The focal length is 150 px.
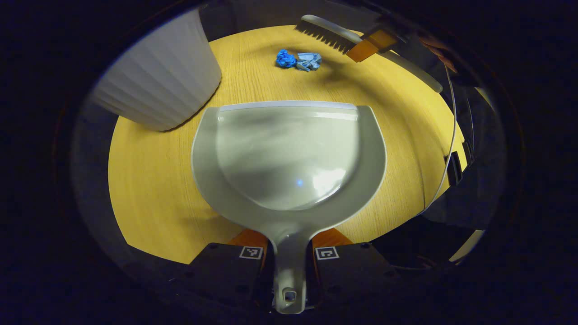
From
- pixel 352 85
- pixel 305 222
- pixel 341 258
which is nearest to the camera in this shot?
pixel 341 258

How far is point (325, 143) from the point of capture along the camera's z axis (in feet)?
0.459

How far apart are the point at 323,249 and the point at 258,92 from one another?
20.0 centimetres

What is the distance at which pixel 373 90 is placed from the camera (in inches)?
6.50

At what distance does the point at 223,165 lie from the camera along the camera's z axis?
0.452 feet

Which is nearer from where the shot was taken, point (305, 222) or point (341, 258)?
point (341, 258)

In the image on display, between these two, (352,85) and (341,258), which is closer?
(341,258)

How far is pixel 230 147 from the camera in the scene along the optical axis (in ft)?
0.459

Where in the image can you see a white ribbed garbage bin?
(162, 81)

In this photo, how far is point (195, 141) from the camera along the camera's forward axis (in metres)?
0.116

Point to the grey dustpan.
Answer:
(289, 153)

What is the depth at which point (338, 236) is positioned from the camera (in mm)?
92

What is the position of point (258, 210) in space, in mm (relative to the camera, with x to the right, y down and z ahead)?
(-27, 47, 123)

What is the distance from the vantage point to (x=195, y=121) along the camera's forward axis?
0.161 m

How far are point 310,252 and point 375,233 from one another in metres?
0.114

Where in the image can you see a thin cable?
(449, 149)

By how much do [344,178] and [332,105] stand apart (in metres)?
0.087

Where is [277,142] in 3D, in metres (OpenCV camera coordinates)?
(-0.011, -0.025, 0.140)

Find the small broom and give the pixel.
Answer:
(327, 36)

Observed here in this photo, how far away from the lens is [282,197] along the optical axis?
13.3cm

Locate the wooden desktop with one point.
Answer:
[153,180]

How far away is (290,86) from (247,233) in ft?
0.639
